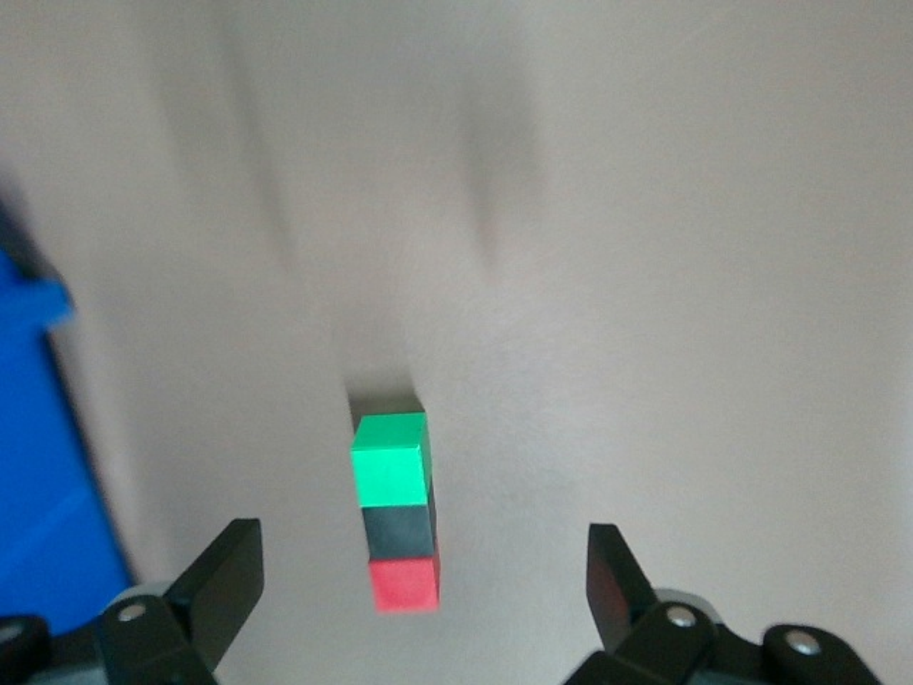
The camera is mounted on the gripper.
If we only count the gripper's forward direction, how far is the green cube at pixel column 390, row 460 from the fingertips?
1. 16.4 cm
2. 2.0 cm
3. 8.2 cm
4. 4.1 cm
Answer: 3.
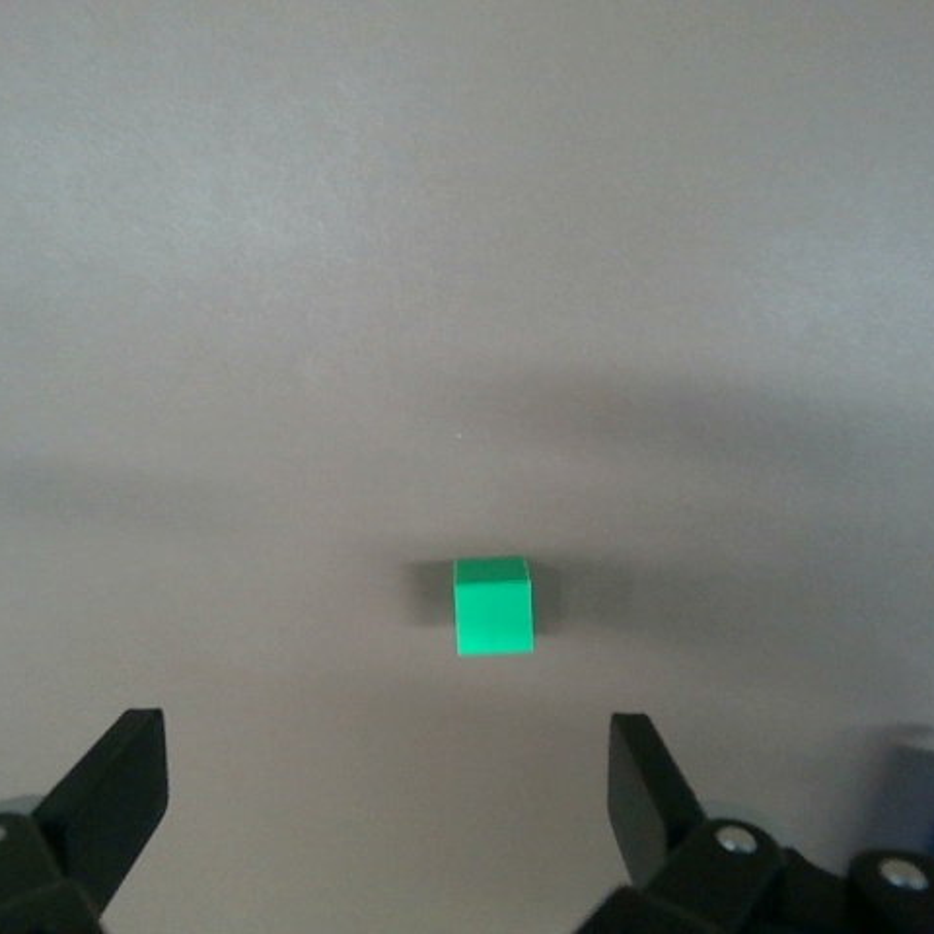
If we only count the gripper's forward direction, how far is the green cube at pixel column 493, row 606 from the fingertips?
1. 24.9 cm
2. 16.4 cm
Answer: 2.
